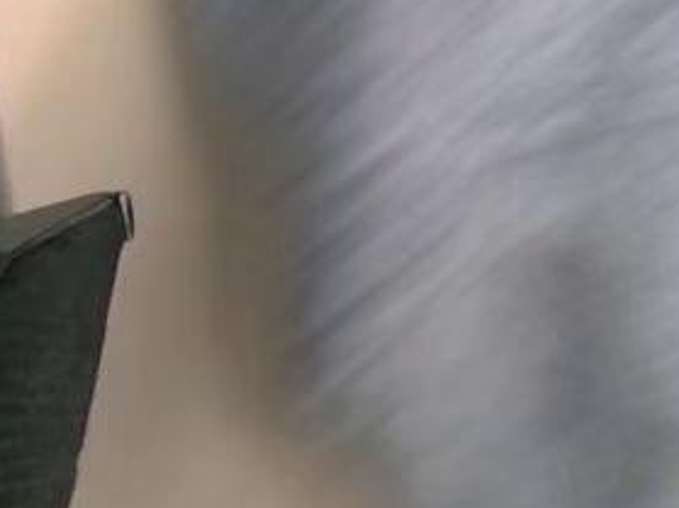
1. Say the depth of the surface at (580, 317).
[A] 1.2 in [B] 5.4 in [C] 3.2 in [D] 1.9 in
[B]
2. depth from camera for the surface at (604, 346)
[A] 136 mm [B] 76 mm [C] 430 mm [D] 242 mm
[A]
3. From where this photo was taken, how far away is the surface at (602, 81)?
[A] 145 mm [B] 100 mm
[A]
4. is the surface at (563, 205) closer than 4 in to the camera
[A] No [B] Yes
[A]
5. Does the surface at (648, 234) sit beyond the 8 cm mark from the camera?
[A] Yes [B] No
[A]
